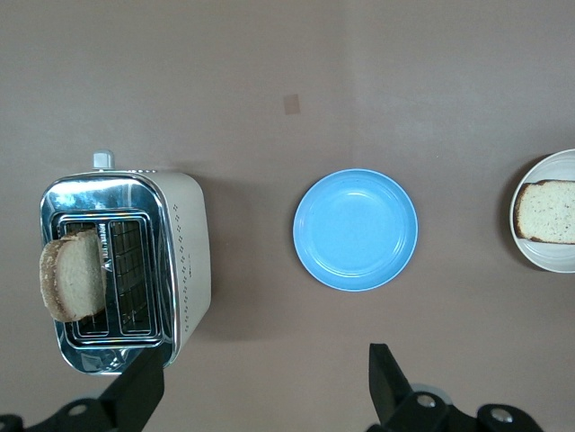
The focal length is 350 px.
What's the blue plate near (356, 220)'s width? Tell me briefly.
The blue plate near (356, 220): about 19.9 centimeters.
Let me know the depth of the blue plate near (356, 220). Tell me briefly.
About 57.1 centimeters.
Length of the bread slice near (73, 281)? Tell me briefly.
Maybe 9.6 centimeters.
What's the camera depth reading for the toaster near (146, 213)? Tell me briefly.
Close to 39.7 centimeters.
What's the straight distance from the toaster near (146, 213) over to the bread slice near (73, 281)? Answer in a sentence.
That's roughly 10.9 centimeters.
